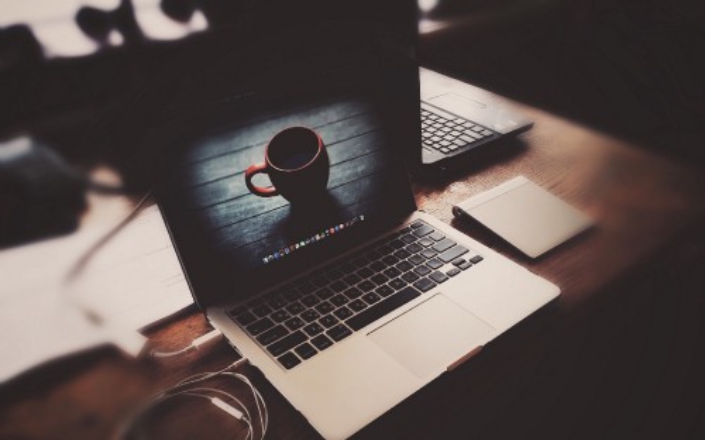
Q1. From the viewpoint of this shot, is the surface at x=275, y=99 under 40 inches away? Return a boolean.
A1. True

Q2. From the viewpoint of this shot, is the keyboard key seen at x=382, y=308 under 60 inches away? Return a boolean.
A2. True

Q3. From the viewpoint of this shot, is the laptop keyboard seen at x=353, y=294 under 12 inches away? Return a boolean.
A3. False

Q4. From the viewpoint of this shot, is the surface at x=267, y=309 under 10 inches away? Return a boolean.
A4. False

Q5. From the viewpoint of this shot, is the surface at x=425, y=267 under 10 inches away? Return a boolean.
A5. False

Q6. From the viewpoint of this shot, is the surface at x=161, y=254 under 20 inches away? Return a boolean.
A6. False

